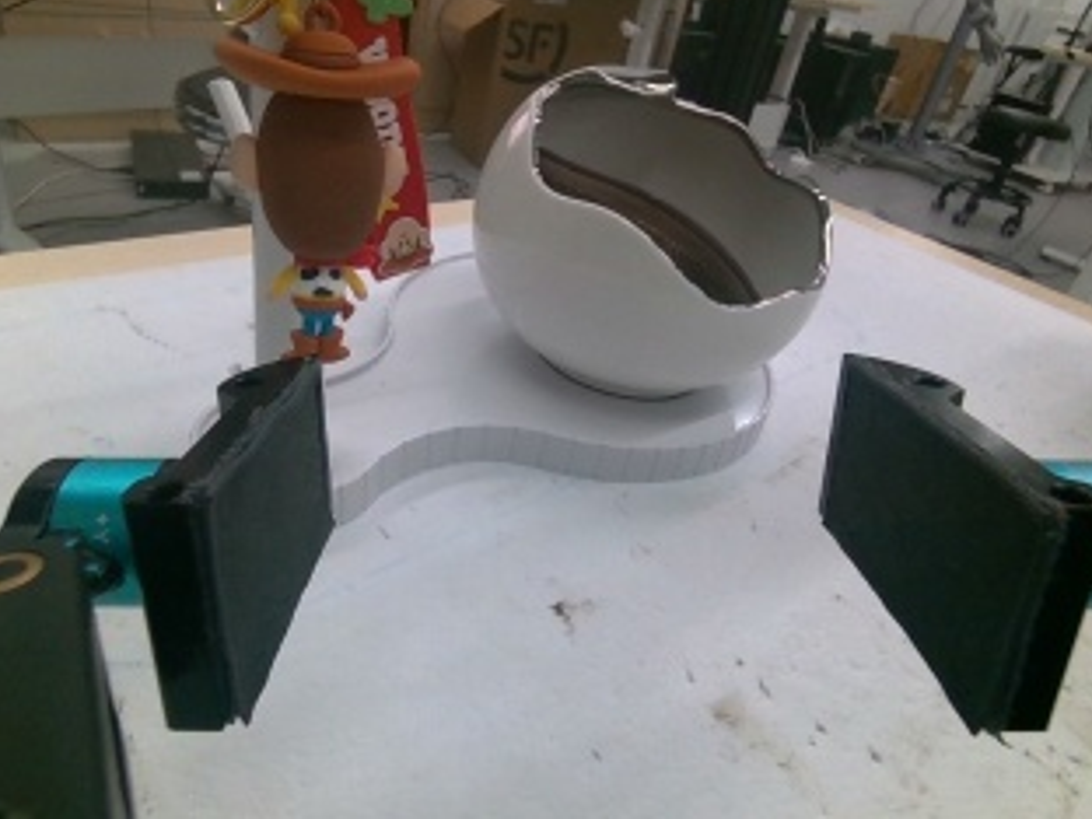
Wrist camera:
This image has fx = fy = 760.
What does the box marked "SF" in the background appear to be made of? Brown cardboard
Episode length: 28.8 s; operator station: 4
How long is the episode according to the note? The note gives the episode length as 28.8 s.
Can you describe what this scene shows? A gripper with two dark, flat fingers is open over a scuffed white tabletop. In front of it, a round white vessel with a jagged rim sits on a wavy-edged white base, next to a small cowboy-style figure hanging in front of a red package. Behind the table is a cluttered room with cardboard boxes, cables and a black wheeled chair.
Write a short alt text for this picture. An open robot gripper faces a jagged-rimmed white vessel and a small cowboy figure on a white table.
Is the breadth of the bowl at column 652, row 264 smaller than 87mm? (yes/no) No.
